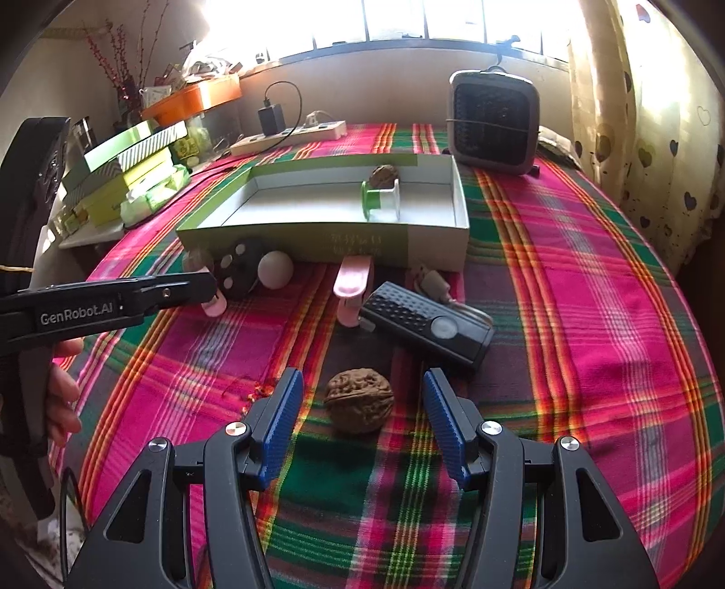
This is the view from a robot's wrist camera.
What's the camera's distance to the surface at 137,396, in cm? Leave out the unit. 13.5
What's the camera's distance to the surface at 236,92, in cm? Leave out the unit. 51.9
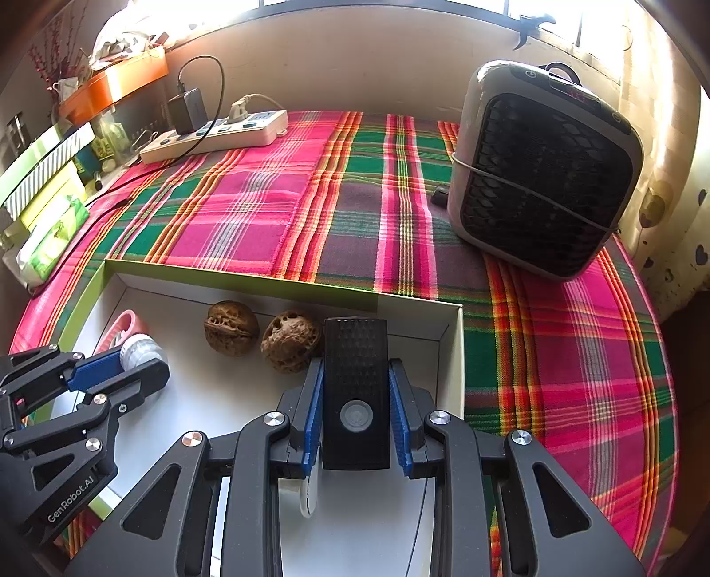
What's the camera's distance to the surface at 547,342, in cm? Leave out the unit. 13.7
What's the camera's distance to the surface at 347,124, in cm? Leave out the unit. 31.7
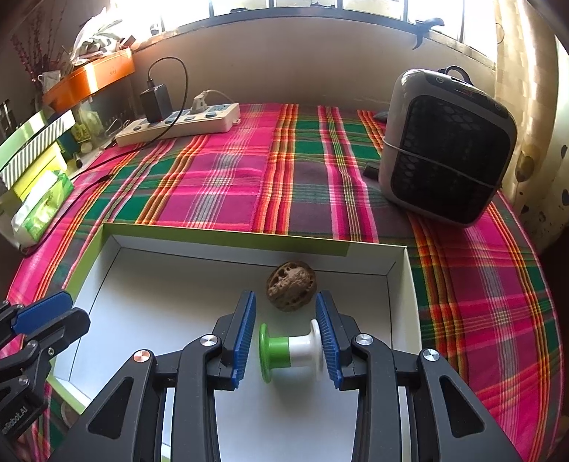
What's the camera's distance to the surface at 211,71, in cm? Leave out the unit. 40.4
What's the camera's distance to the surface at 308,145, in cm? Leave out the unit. 27.9
